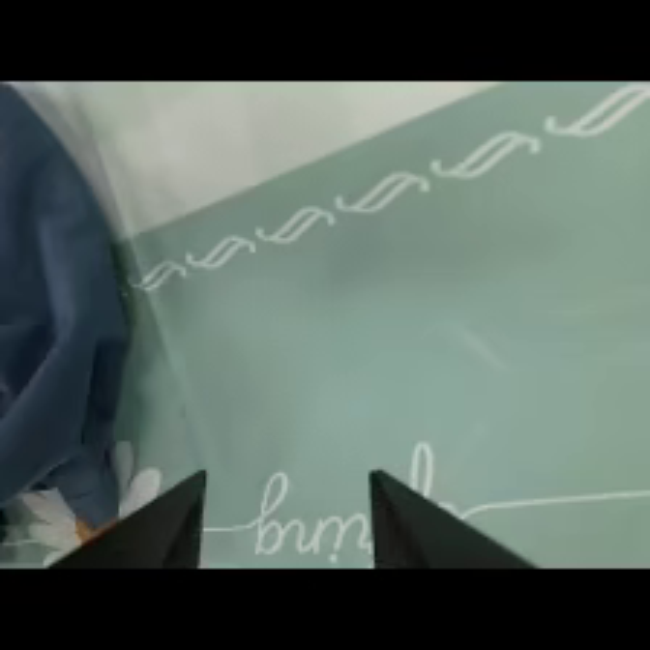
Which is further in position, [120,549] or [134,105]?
[134,105]

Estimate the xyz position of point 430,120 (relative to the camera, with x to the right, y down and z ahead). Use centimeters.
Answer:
(4.8, -7.8, 21.4)

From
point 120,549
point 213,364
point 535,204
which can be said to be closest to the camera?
point 120,549

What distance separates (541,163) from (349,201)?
0.064 m

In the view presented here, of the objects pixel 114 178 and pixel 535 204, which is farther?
pixel 114 178

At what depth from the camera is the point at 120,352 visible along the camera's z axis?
30.5cm

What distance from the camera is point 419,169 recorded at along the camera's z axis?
8.61 inches

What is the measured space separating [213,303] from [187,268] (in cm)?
1.9

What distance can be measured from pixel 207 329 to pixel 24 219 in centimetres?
9.8

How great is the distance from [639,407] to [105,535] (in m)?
0.161

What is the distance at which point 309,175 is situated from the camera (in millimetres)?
240

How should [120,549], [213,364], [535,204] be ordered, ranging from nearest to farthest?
[120,549] < [535,204] < [213,364]

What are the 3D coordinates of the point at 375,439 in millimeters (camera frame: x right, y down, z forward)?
(36, 30, 255)

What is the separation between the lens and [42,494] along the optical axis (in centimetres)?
34.4

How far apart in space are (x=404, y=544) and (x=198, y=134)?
179 millimetres

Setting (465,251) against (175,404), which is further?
(175,404)

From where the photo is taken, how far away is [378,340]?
0.243 meters

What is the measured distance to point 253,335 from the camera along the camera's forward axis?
0.271 metres

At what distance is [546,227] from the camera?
20.4 centimetres

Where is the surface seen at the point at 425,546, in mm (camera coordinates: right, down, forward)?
(31, 41, 146)

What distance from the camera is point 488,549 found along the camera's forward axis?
0.462ft

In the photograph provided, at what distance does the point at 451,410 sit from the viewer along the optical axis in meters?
0.236

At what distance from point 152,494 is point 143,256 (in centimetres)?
11.8
